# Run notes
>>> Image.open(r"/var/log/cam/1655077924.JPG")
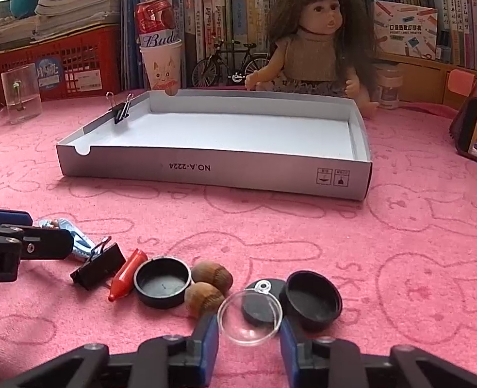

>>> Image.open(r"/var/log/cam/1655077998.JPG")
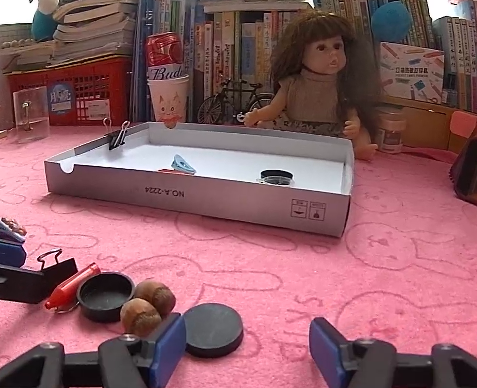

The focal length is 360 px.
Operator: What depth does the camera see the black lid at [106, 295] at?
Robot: 19.4 cm
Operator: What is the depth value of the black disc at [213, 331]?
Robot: 17.0 cm
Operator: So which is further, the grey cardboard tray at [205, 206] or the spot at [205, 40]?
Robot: the spot at [205, 40]
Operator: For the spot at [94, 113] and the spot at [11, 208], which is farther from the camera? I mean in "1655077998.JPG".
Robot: the spot at [94, 113]
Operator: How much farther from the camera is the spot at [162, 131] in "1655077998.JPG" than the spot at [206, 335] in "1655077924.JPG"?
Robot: 43.2 cm
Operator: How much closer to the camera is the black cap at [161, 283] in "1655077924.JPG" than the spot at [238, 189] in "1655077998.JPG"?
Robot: 7.7 cm
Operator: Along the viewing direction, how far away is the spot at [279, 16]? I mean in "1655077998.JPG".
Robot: 63.3 cm
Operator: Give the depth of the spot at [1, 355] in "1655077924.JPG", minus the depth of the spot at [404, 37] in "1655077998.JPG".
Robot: -40.4 cm
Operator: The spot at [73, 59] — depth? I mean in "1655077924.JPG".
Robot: 69.4 cm
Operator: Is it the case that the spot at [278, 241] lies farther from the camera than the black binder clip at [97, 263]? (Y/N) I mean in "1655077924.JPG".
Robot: Y
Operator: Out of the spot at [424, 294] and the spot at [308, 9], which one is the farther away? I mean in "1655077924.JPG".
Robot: the spot at [308, 9]
